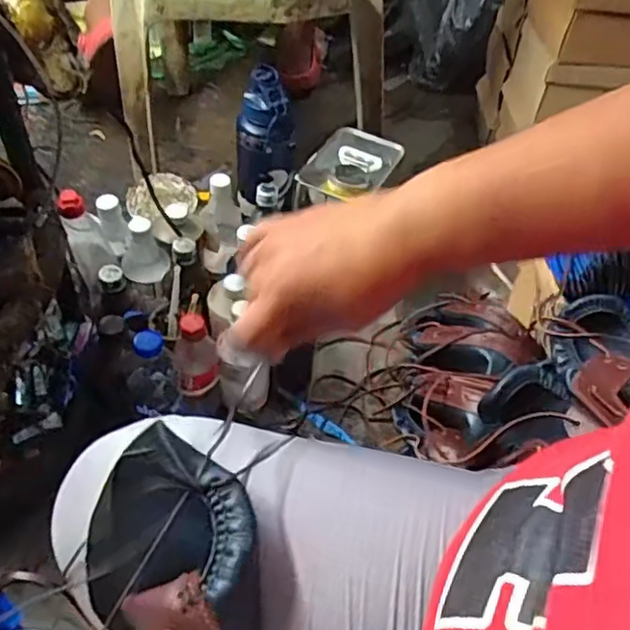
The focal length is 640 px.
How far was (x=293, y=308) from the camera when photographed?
14.22 inches

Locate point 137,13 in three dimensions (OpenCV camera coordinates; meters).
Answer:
(-0.247, -0.419, 0.889)

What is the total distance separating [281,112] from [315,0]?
0.15 metres

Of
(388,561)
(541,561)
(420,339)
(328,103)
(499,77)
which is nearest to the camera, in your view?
(541,561)

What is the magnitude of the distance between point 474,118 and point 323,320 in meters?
1.23

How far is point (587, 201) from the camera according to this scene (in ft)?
1.08

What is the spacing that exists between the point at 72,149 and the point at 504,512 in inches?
46.02

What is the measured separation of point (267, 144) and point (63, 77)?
1.361ft

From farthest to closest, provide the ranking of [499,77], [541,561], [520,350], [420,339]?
1. [499,77]
2. [420,339]
3. [520,350]
4. [541,561]

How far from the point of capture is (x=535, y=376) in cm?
65.2

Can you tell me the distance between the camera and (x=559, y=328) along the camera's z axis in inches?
26.71

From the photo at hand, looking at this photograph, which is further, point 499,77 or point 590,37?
point 499,77

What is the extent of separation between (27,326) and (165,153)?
67.1 centimetres

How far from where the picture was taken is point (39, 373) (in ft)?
2.67

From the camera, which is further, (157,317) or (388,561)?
(157,317)

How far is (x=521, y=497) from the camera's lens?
26.1cm

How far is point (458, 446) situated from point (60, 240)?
51.9 cm

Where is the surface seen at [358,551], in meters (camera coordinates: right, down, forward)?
(0.023, 0.123, 0.334)

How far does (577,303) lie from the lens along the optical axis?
0.68 meters

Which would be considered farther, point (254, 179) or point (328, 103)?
point (328, 103)

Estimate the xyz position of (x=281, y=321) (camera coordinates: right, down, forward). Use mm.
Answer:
(-19, 4, 364)

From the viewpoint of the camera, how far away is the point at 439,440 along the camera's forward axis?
78.3 centimetres

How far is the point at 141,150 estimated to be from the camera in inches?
40.91
